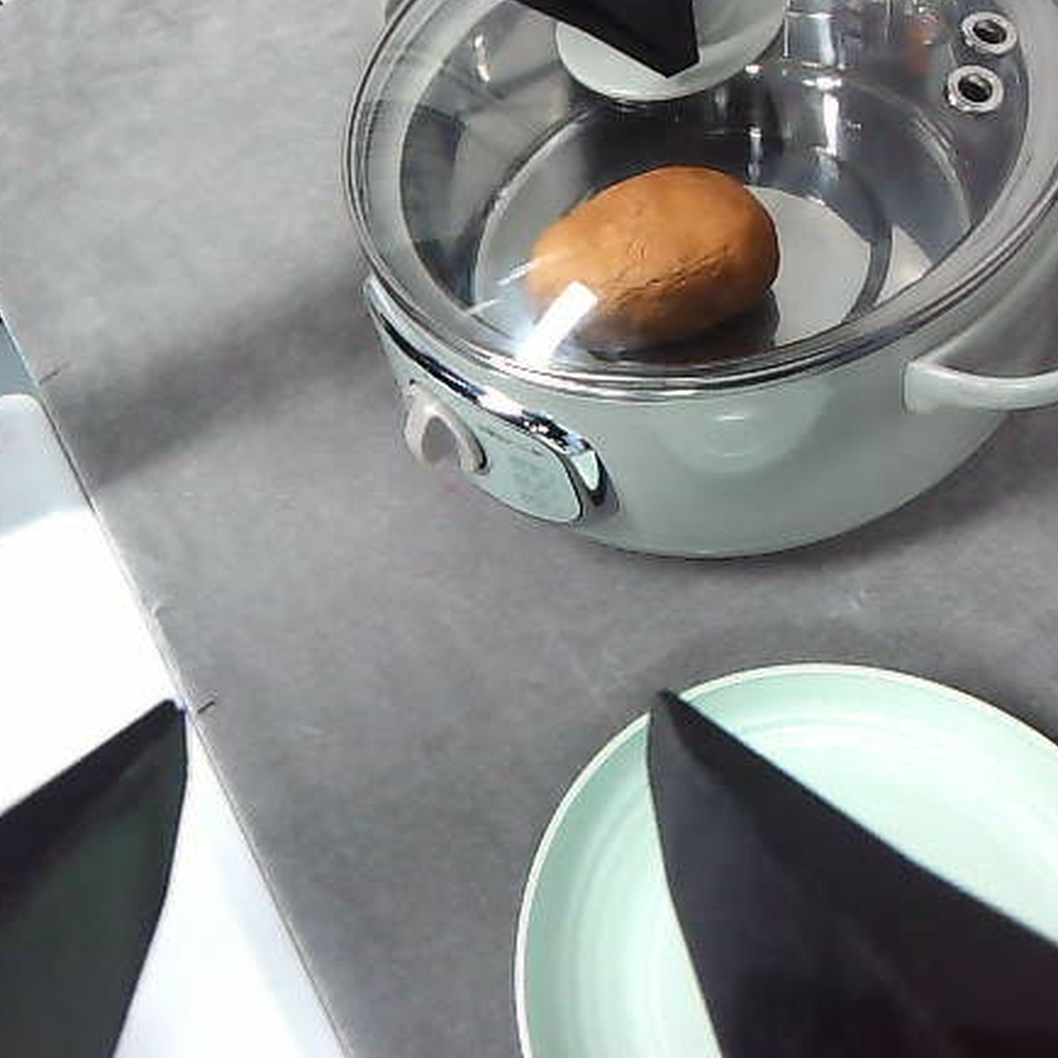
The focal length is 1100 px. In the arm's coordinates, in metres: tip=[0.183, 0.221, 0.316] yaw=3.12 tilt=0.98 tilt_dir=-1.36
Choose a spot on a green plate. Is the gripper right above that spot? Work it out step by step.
Green plate: pixel (969, 795)
Going straight down, the gripper lands at: (708, 1029)
Offset right in the image: about 0.094 m
Offset up in the image: about 0.064 m
Image right, in the arm's axes = (cos(yaw), sin(yaw)) = (cos(3.12), sin(3.12)) = (-1.000, 0.022)
Image up, in the arm's axes = (-sin(yaw), cos(yaw)) = (-0.022, -1.000)
Move = offset right * image right + offset up * image up = 0.094 * (-1.000, 0.022) + 0.064 * (-0.022, -1.000) = (-0.095, -0.062) m
New position = tip + move = (0.183, 0.221) + (-0.095, -0.062) = (0.088, 0.159) m
Length of the move = sqrt((-0.095)^2 + (-0.062)^2) = 0.113 m
Lined up (within 0.02 m)? 0.113 >= 0.02, so no
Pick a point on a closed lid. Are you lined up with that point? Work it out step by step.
Closed lid: pixel (832, 132)
Going straight down, the gripper lands at: (708, 1029)
Offset right in the image: about 0.100 m
Offset up in the image: about 0.315 m
Image right, in the arm's axes = (cos(yaw), sin(yaw)) = (cos(3.12), sin(3.12)) = (-1.000, 0.022)
Image up, in the arm's axes = (-sin(yaw), cos(yaw)) = (-0.022, -1.000)
Move = offset right * image right + offset up * image up = 0.100 * (-1.000, 0.022) + 0.315 * (-0.022, -1.000) = (-0.107, -0.313) m
New position = tip + move = (0.183, 0.221) + (-0.107, -0.313) = (0.076, -0.092) m
Length of the move = sqrt((-0.107)^2 + (-0.313)^2) = 0.331 m
Lined up (within 0.02 m)? 0.331 >= 0.02, so no
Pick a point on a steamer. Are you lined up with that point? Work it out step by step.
Steamer: pixel (759, 461)
Going straight down, the gripper lands at: (708, 1029)
Offset right in the image: about 0.048 m
Offset up in the image: about 0.148 m
Image right, in the arm's axes = (cos(yaw), sin(yaw)) = (cos(3.12), sin(3.12)) = (-1.000, 0.022)
Image up, in the arm's axes = (-sin(yaw), cos(yaw)) = (-0.022, -1.000)
Move = offset right * image right + offset up * image up = 0.048 * (-1.000, 0.022) + 0.148 * (-0.022, -1.000) = (-0.051, -0.147) m
New position = tip + move = (0.183, 0.221) + (-0.051, -0.147) = (0.132, 0.074) m
Length of the move = sqrt((-0.051)^2 + (-0.147)^2) = 0.156 m
Lined up (within 0.02 m)? 0.156 >= 0.02, so no
